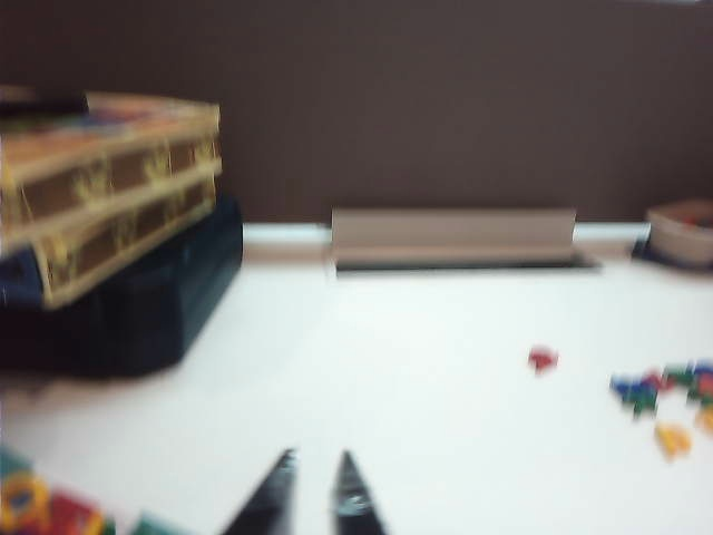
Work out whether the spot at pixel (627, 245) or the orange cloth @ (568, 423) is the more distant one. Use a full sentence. I can't spot any orange cloth.
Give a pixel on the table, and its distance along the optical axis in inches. (423, 369), 18.2in
